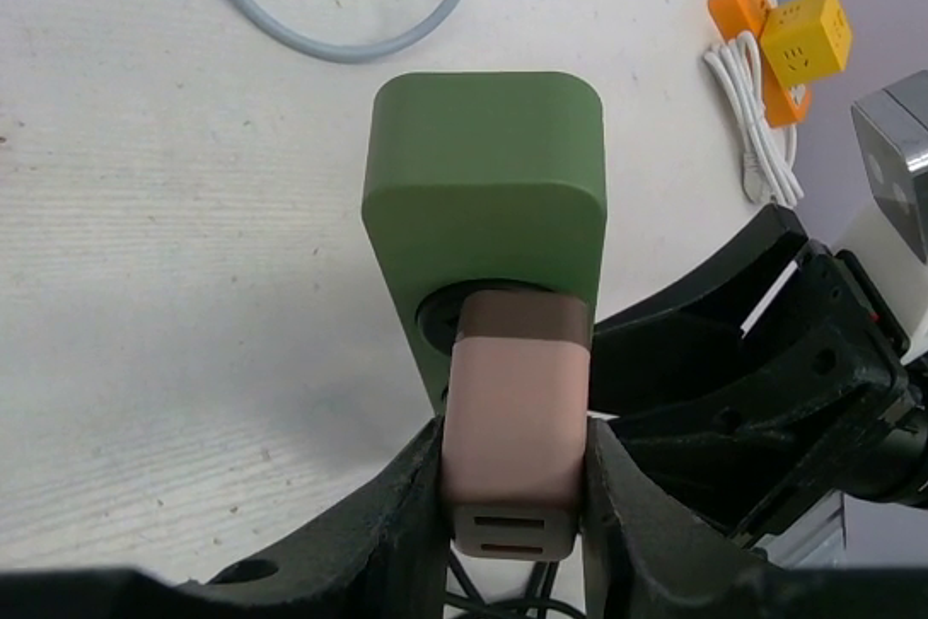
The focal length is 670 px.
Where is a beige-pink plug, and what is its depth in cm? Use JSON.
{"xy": [521, 358], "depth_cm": 13.4}
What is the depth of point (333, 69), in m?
0.358
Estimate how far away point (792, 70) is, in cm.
62.8
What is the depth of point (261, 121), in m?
0.330
